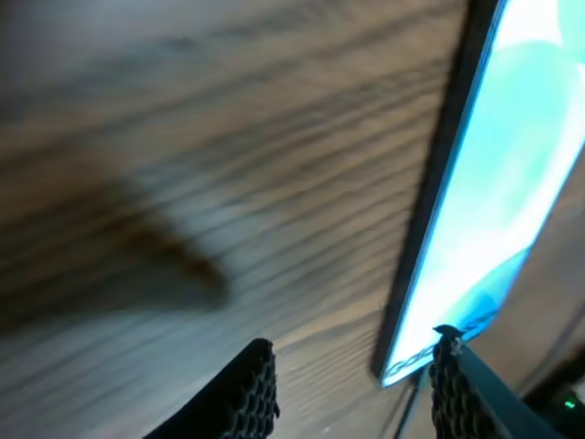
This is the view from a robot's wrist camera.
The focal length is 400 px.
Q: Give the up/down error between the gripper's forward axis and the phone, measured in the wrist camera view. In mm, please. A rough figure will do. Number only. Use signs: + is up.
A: 67
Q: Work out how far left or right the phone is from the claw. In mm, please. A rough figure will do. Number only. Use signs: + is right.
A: 53
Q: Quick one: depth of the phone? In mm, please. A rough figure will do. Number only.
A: 102
